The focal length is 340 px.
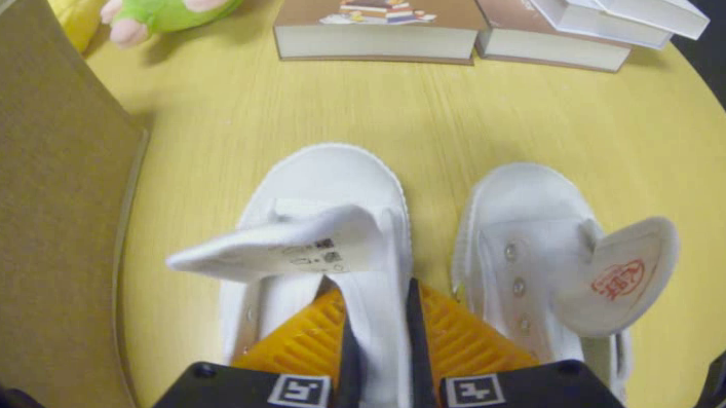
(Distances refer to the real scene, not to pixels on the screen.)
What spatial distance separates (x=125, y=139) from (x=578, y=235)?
283 millimetres

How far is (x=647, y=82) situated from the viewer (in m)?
0.255

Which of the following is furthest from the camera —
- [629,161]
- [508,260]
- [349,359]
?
[629,161]

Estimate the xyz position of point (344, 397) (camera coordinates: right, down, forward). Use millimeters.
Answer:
(-6, 58, 73)

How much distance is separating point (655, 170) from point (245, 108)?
349mm

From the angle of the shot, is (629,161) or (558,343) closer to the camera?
(558,343)

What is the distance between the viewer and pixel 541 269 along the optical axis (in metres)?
0.130

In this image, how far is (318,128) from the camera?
22.5 centimetres

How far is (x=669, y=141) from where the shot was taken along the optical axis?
224 mm

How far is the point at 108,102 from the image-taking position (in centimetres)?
16.5

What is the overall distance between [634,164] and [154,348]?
0.387 metres

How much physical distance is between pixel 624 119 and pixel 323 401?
33.0cm

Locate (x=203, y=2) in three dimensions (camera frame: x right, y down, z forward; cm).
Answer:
(-13.0, -17.3, 19.6)

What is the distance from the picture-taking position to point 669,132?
229 mm

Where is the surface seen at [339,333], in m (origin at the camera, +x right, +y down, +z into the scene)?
(-0.009, 0.052, 0.109)

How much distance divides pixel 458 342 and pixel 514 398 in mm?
38

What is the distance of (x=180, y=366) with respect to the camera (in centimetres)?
16.1

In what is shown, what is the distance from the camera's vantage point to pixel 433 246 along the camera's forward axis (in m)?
0.193

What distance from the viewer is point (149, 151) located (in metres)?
0.216

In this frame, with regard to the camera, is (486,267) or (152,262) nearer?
(486,267)

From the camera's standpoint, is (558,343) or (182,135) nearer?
(558,343)

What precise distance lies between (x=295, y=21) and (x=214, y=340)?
262mm

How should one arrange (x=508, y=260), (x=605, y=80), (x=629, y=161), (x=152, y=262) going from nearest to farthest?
(x=508, y=260)
(x=152, y=262)
(x=629, y=161)
(x=605, y=80)
